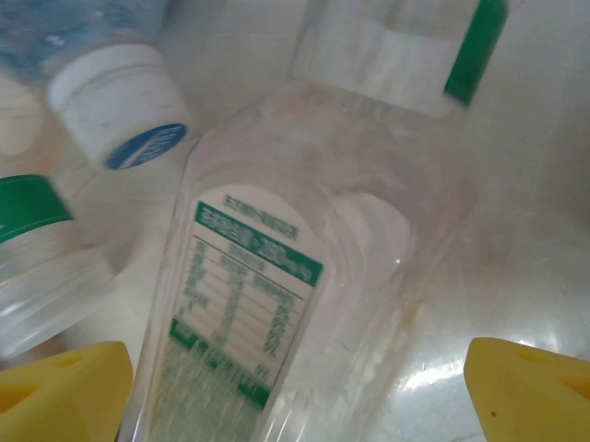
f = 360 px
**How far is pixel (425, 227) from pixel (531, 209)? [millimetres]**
Around 30 millimetres.

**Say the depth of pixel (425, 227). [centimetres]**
It's roughly 11.4 centimetres from the lens.

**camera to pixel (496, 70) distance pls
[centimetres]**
10.1 centimetres.

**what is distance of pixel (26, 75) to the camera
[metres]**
Around 0.097 metres.

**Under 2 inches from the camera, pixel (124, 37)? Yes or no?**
No

